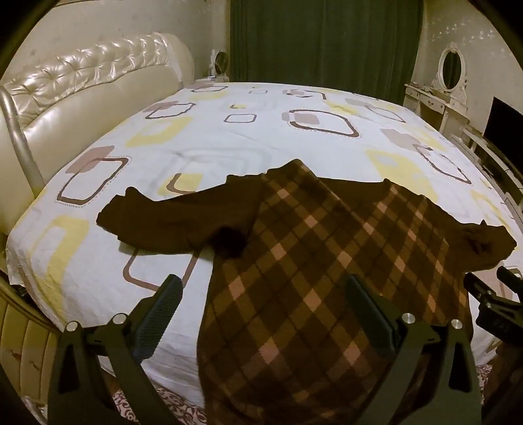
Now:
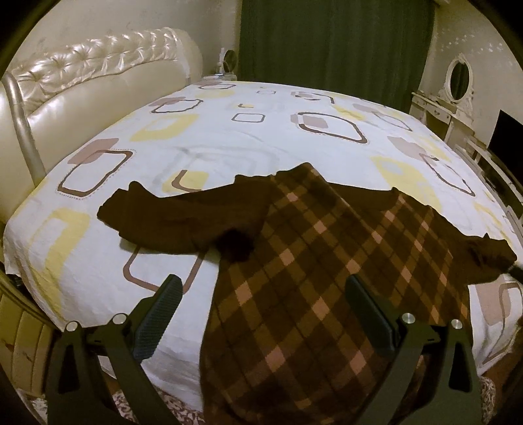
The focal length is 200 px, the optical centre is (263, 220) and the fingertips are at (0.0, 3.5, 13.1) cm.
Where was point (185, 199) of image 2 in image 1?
[180, 201]
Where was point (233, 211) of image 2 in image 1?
[226, 210]
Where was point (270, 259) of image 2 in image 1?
[262, 254]
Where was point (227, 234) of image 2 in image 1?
[221, 232]
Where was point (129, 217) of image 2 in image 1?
[127, 222]
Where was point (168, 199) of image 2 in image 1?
[163, 202]
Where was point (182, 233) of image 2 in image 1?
[177, 234]
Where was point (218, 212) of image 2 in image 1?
[212, 212]
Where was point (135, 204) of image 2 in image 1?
[132, 209]
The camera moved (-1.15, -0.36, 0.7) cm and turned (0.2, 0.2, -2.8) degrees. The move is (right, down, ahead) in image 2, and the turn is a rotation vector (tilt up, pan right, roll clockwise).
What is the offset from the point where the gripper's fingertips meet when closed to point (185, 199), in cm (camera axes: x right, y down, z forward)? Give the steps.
In image 1: (180, 201)
Lens distortion: small
With the camera's turn undone = (180, 201) rotated by (-0.2, -0.2, 2.8) degrees = (180, 198)
Shift in x = 180 - 185 = -5 px, too small to triangulate
Estimated depth ~ 29.1 cm
Right of the camera ~ -12.0 cm
Down from the camera ~ -3.2 cm
From the fingertips = (right, down, depth) - fingertips = (-12.0, -3.2, 29.1) - (0.0, 3.5, 13.1) = (-12.0, -6.7, 16.0) cm
Between the fingers? no
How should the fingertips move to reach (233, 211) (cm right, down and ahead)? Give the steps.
In image 1: (226, 210)
Lens distortion: small
With the camera's turn undone = (226, 210) rotated by (-0.2, -0.2, 2.8) degrees = (226, 209)
Shift in x = 226 - 233 = -7 px, too small to triangulate
Estimated depth ~ 26.1 cm
Right of the camera = (x - centre x) * depth / focal length = (233 - 263) * 26.1 / 200 = -3.9 cm
Down from the camera = (y - centre y) * depth / focal length = (211 - 220) * 26.1 / 200 = -1.2 cm
From the fingertips = (right, down, depth) - fingertips = (-3.9, -1.2, 26.1) - (0.0, 3.5, 13.1) = (-3.9, -4.7, 13.0) cm
Between the fingers? no
